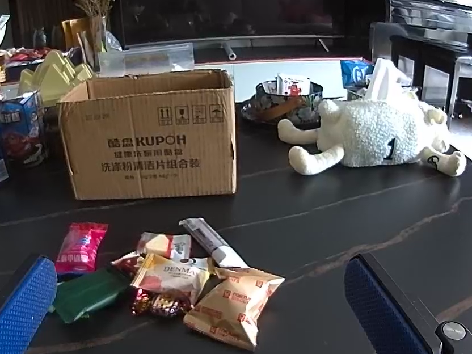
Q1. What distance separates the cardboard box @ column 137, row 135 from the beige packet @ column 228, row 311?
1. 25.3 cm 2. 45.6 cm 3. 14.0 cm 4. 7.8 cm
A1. 1

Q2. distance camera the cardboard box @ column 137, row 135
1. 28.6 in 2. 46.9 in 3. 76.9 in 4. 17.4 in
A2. 4

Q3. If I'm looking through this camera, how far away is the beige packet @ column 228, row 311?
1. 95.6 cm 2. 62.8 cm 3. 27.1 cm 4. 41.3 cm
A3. 3

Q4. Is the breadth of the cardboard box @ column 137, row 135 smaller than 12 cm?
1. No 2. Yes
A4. 1

